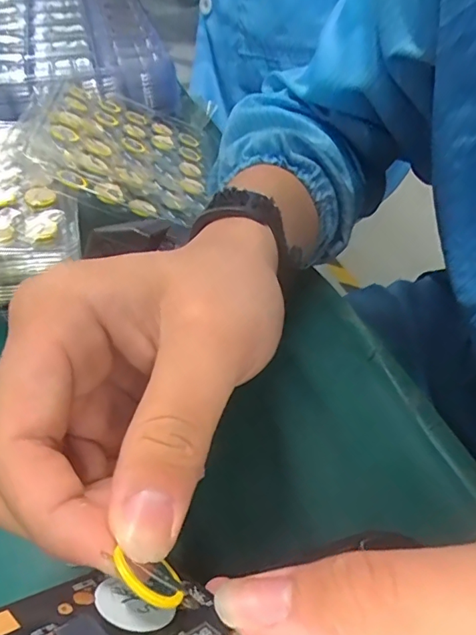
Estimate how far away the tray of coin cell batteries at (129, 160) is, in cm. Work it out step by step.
Edges: (26, 122), (207, 191)
Physical span ≈ 15.6 cm
Span in pixels = √((207 - 26)² + (191 - 122)²) = 194 px
Focal length ≈ 480 px
Depth = focal length · physical span / span in pixels = 480 · 15.6 / 194 = 38.6 cm
